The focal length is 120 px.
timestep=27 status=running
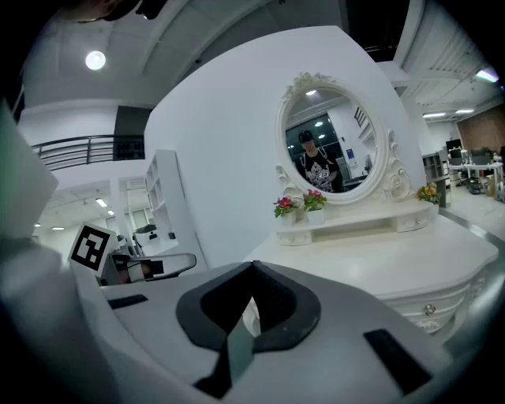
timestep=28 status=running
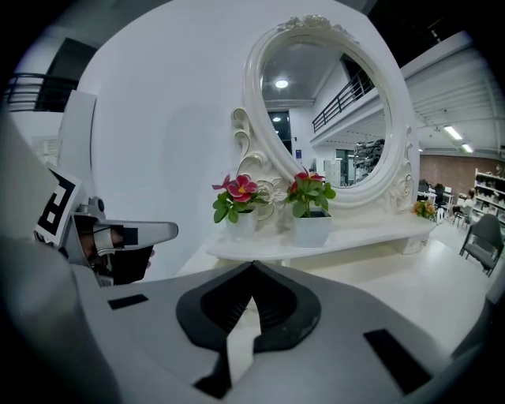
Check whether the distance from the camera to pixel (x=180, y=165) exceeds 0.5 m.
No.
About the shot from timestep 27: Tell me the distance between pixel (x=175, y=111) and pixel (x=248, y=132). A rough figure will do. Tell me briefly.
I'd say 1.44 m.
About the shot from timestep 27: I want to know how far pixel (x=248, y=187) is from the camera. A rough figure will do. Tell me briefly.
Depth: 0.79 m.
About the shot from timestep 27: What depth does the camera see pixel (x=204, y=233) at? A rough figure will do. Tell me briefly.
That's 1.24 m.
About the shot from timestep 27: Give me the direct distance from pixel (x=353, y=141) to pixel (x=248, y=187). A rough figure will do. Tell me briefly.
My estimate is 0.65 m.
